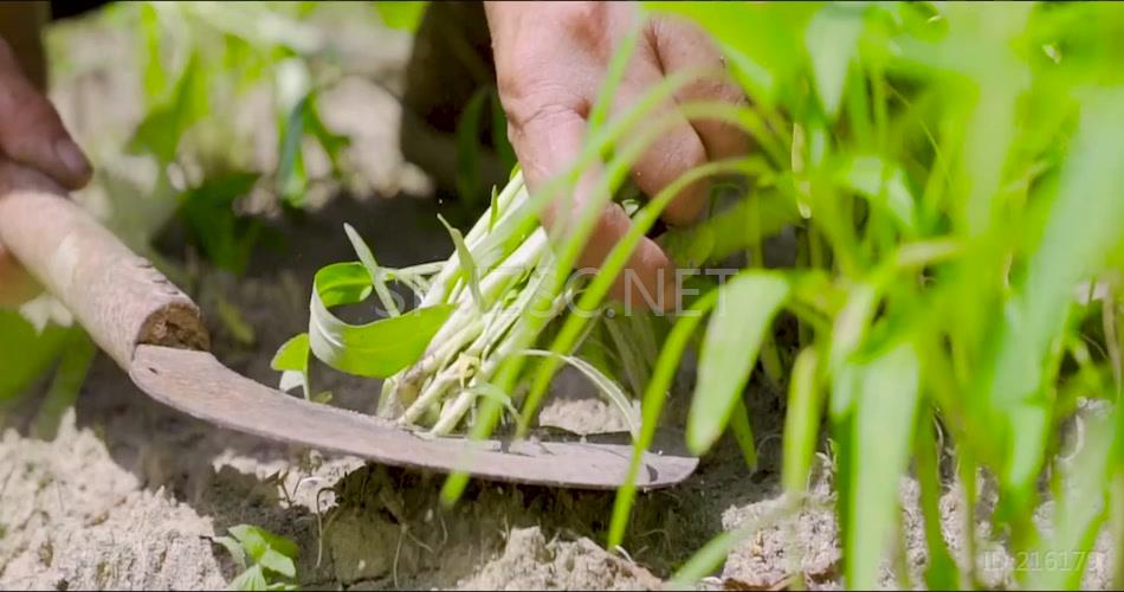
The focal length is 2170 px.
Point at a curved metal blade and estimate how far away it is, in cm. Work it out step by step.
Position in the image: (380, 436)
Endpoints: (134, 379), (683, 478)
Size in the image = sqrt((683 - 134)**2 + (478 - 379)**2) = 558 px
Physical size ~ 18.8 cm
Distance from the camera = focal length * physical size / size in the image = 2170 * 18.8 / 558 = 73.1 cm
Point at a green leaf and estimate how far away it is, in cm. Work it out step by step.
Position in the image: (657, 407)
Endpoints: (607, 545), (711, 289)
Size in the image = sqrt((711 - 607)**2 + (545 - 289)**2) = 276 px
Physical size ~ 7.8 cm
Distance from the camera = focal length * physical size / size in the image = 2170 * 7.8 / 276 = 61.3 cm
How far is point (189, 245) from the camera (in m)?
1.04
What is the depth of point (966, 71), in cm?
56.6
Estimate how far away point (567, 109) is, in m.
0.74
